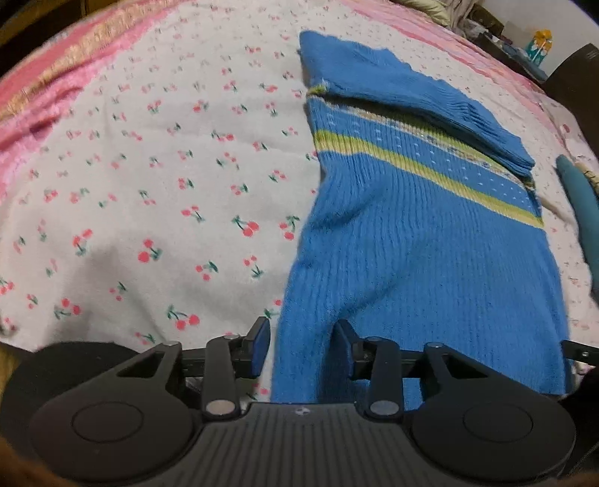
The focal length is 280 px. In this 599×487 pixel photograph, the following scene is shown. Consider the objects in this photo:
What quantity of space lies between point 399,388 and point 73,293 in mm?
168

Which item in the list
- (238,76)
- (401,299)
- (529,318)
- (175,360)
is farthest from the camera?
(238,76)

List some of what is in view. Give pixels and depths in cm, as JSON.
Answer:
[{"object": "cherry-print bedspread", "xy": [150, 187], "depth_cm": 16.4}, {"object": "blue knit sweater", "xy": [419, 240], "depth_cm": 19.4}]

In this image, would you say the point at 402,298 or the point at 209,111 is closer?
the point at 402,298

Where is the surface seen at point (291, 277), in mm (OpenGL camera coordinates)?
(-6, -10, -166)

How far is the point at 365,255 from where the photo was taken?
0.589ft

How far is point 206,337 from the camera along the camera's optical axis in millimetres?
142

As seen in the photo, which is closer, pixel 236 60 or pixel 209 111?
pixel 209 111

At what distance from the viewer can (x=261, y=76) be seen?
238 mm

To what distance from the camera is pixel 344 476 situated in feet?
0.13

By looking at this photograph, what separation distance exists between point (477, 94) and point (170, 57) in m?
0.57

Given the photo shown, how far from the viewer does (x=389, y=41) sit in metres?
0.42

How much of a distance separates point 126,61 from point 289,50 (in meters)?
0.21

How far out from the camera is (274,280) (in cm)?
16.6

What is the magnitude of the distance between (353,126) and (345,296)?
0.16m

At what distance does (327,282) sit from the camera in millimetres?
168

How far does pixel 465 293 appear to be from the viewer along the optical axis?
0.19 meters

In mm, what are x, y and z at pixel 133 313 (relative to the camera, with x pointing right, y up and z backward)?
(-93, -30, -133)
